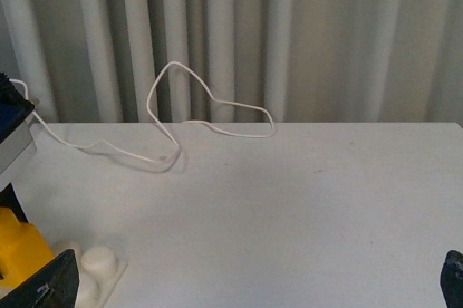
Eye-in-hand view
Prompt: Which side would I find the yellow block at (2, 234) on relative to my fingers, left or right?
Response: left

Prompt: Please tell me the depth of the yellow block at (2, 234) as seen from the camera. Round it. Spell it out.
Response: twenty-eight centimetres

